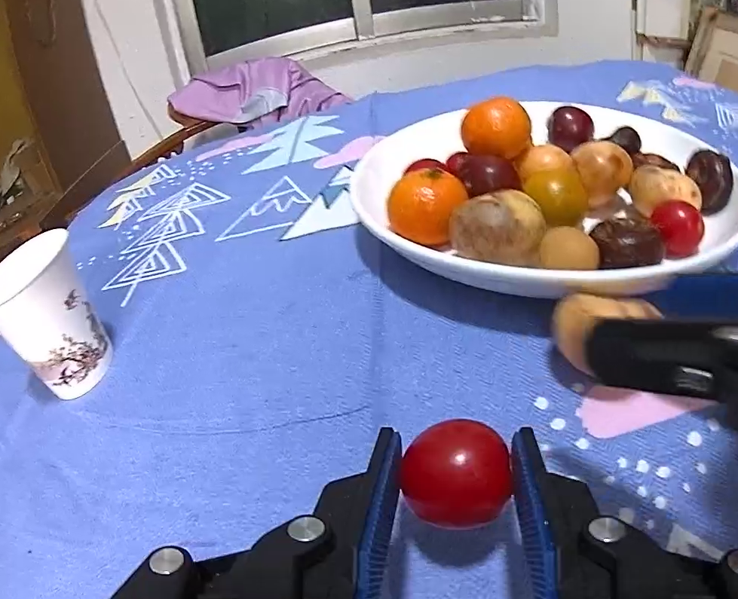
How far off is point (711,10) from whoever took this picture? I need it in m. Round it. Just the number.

0.98

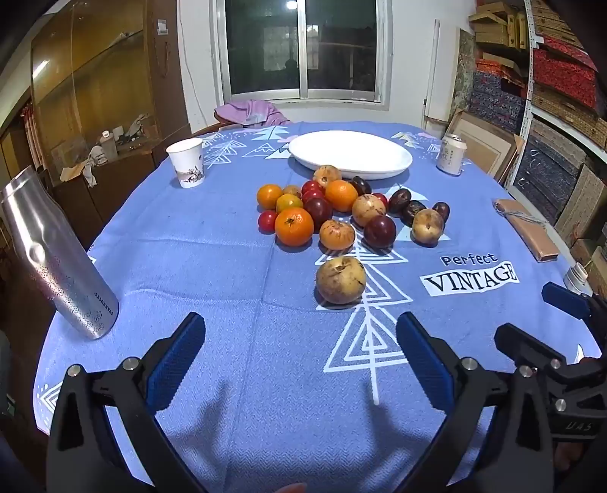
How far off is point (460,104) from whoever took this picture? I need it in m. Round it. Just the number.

1.19

